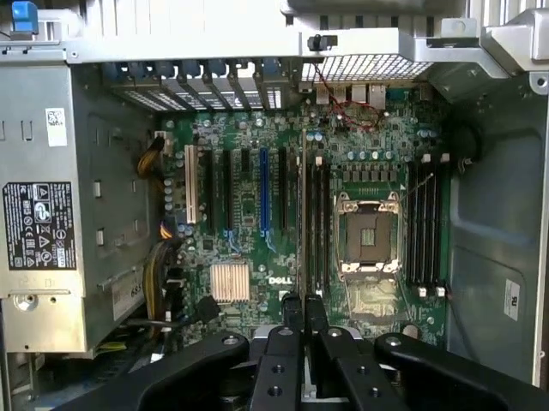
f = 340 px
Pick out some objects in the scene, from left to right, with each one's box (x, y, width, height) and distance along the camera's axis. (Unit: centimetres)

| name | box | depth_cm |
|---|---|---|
| metal computer case | [0, 0, 549, 384] | 23.4 |
| green motherboard | [161, 89, 285, 256] | 37.6 |
| blue plastic latch | [183, 60, 18, 18] | 25.4 |
| blue plastic latch | [208, 59, 18, 18] | 25.5 |
| blue plastic latch | [263, 58, 18, 17] | 25.3 |
| metal CPU socket | [338, 193, 62, 80] | 38.0 |

